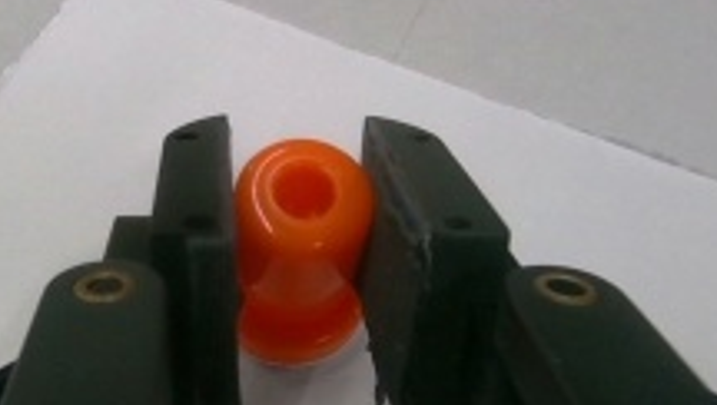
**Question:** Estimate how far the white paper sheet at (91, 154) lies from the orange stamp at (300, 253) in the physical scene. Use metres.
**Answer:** Around 0.052 m.

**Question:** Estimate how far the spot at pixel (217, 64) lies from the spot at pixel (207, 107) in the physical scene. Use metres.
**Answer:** Around 0.011 m.

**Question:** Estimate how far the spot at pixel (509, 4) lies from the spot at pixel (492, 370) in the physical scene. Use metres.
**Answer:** Around 0.101 m.

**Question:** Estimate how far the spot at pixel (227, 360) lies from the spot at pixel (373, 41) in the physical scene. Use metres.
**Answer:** Around 0.088 m.

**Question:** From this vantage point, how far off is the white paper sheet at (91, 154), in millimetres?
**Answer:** Around 127 mm.

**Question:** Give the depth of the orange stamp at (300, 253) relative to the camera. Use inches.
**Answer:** Around 3.9 in.

